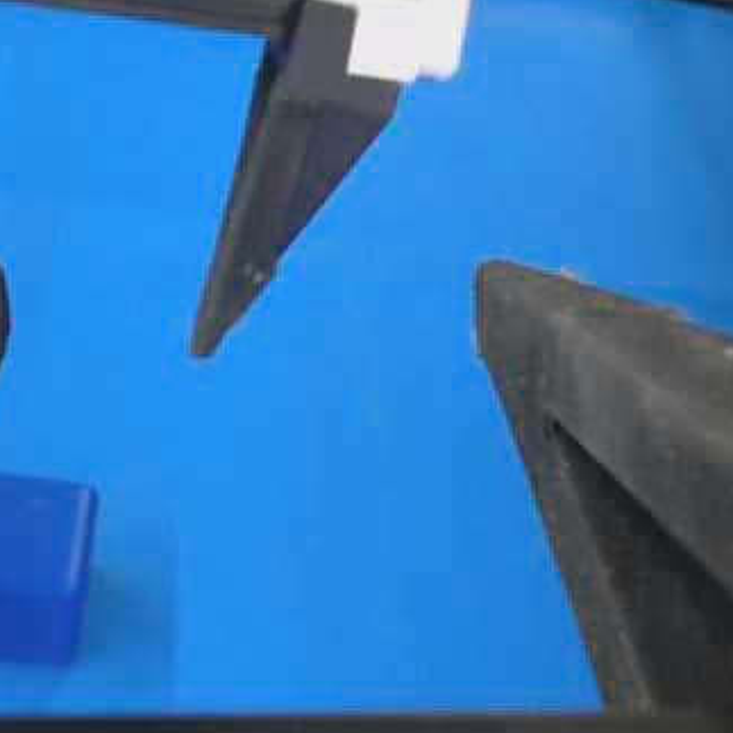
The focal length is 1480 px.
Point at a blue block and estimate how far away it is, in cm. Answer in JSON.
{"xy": [21, 543], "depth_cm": 41.3}
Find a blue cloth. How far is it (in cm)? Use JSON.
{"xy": [323, 543], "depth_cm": 48.3}
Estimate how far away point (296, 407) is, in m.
0.529
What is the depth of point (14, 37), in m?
0.682
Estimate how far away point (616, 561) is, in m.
0.124
